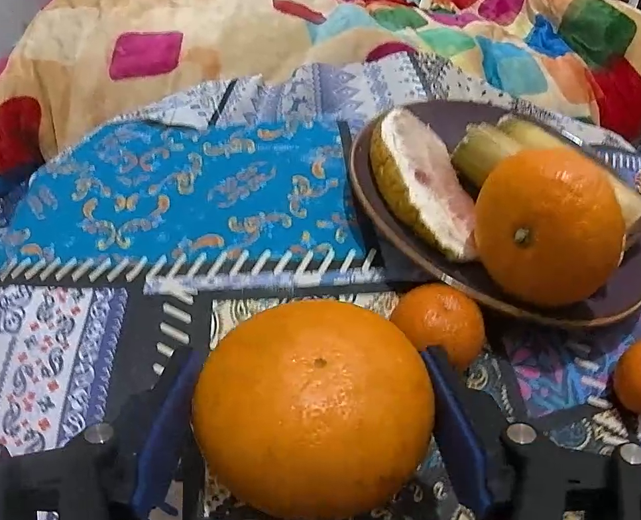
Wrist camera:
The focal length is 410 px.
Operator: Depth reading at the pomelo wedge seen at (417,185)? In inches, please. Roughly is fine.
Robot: 7 inches.
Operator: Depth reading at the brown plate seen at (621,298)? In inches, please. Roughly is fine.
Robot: 6 inches.
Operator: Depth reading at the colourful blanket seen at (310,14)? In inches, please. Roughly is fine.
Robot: 21 inches.
